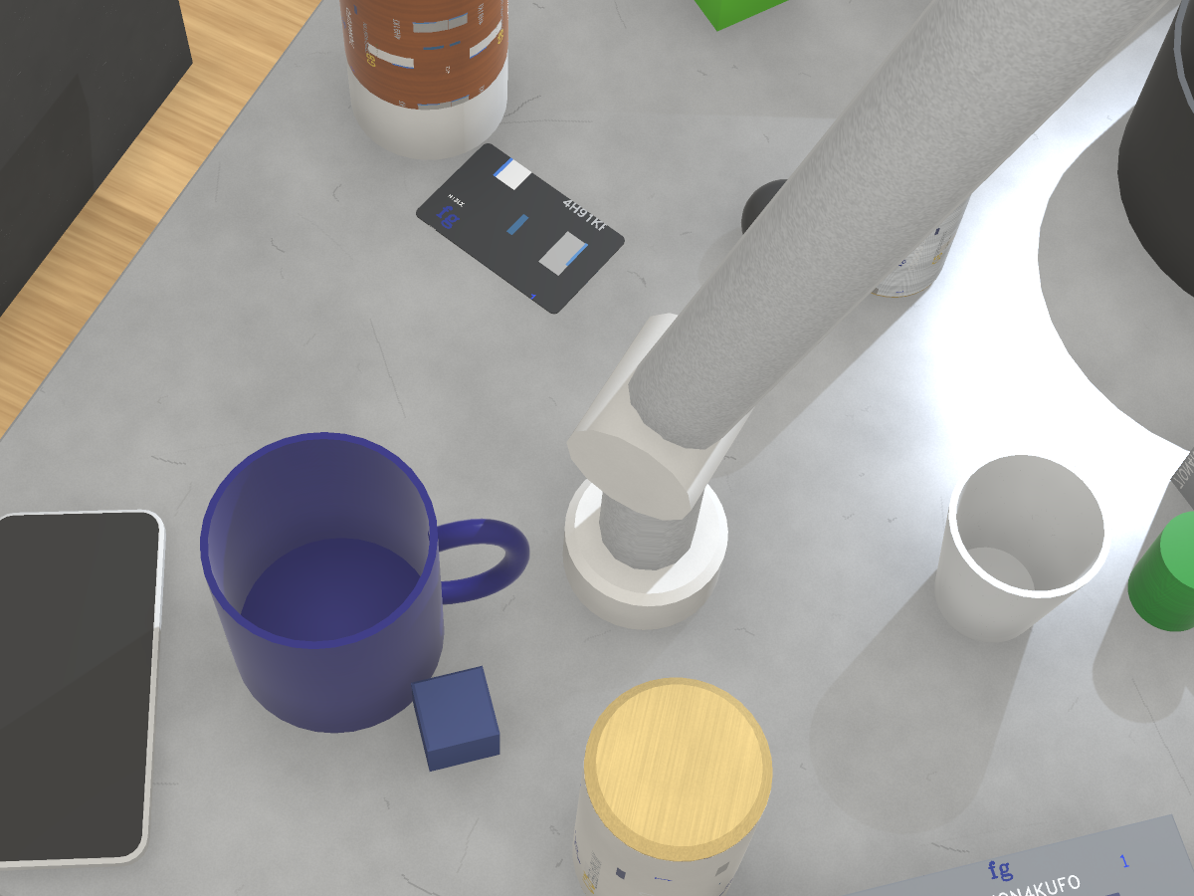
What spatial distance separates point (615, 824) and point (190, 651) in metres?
0.23

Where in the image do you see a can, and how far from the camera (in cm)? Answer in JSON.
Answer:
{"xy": [670, 791], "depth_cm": 66.4}

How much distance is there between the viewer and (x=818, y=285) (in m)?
0.55

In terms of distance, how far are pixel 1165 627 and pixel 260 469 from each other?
1.278 feet

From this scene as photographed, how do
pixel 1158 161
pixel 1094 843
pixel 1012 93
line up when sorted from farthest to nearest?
pixel 1158 161, pixel 1094 843, pixel 1012 93

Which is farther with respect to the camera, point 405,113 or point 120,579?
point 405,113

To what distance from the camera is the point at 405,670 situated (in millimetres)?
763

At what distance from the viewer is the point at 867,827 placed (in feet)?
2.58

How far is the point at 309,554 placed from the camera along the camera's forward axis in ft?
2.70

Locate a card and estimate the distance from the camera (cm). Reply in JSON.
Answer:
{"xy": [520, 228], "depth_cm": 90.5}

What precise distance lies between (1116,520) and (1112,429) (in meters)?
0.04

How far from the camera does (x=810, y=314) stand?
570 millimetres

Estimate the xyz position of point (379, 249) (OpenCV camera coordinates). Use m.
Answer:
(-0.101, -0.092, 0.897)

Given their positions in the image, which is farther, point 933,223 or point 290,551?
point 290,551

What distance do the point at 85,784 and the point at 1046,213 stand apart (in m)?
0.51

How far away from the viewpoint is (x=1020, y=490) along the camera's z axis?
801 millimetres

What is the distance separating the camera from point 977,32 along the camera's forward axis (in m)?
0.44

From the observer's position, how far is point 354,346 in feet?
2.87

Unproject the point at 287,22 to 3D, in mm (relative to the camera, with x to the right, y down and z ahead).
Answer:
(-275, -377, 1708)
